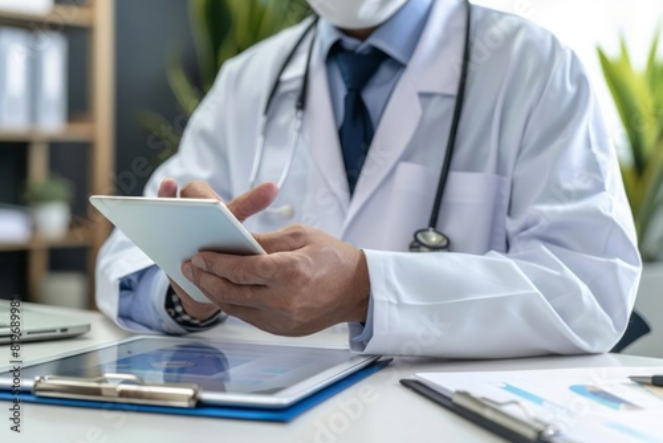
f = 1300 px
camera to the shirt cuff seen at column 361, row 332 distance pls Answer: Roughly 124.7 centimetres
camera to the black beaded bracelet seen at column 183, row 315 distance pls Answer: Roughly 139.5 centimetres
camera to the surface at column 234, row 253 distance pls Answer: Roughly 117.1 centimetres
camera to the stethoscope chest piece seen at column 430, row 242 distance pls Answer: Roughly 144.6 centimetres
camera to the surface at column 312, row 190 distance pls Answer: Roughly 157.9 centimetres
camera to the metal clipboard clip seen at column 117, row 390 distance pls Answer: Roughly 106.4 centimetres
